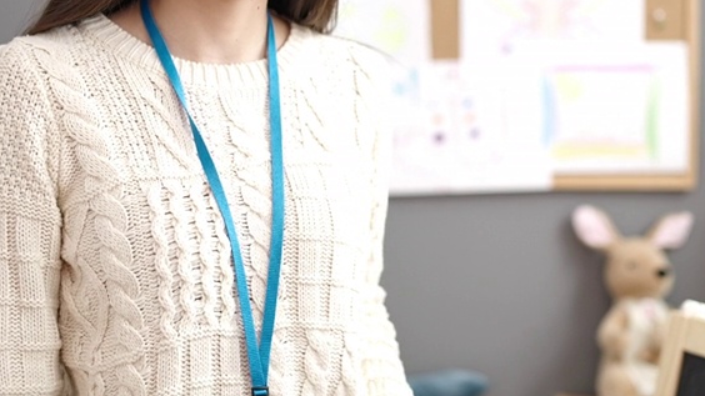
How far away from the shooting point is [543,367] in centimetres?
264

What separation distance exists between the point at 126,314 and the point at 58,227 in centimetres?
10

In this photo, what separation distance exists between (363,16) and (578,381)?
0.90 metres

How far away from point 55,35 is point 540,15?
1435mm

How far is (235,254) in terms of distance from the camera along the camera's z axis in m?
1.26

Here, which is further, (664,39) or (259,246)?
(664,39)

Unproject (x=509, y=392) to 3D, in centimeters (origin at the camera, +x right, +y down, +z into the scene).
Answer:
(34, 42, 265)

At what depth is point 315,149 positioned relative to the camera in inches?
52.6

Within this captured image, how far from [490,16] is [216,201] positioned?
140 centimetres

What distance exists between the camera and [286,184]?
1305 mm

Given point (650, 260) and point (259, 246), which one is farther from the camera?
point (650, 260)

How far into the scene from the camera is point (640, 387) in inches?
96.8

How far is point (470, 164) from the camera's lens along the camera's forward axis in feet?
8.46

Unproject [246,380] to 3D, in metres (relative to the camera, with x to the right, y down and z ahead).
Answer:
(-0.10, 0.18, 1.27)

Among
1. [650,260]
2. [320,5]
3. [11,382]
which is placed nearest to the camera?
[11,382]

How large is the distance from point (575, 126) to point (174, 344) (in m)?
1.49

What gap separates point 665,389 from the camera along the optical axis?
5.32ft

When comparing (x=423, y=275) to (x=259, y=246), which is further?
(x=423, y=275)

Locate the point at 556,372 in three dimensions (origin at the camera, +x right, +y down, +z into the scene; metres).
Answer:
(0.44, 0.38, 2.64)

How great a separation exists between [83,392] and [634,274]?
4.84 feet

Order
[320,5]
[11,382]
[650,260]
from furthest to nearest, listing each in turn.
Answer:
1. [650,260]
2. [320,5]
3. [11,382]

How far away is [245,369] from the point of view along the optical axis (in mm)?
1265

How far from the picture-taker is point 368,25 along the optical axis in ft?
8.41
